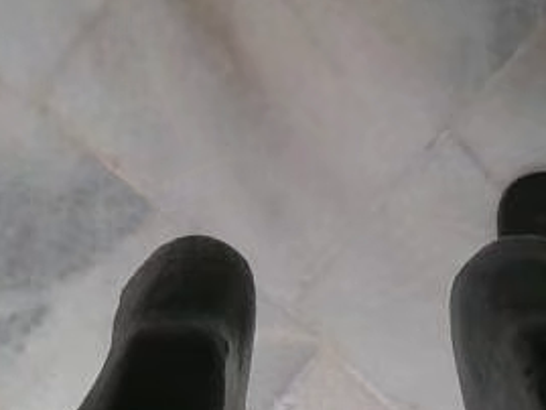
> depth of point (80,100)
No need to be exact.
65 cm
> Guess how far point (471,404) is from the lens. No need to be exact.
9 cm
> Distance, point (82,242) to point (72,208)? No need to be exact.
3 cm
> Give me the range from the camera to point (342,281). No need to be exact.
61 cm
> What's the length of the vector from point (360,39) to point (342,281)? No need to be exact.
17 cm
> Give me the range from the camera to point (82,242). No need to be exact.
66 cm
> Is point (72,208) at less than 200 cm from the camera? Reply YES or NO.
YES
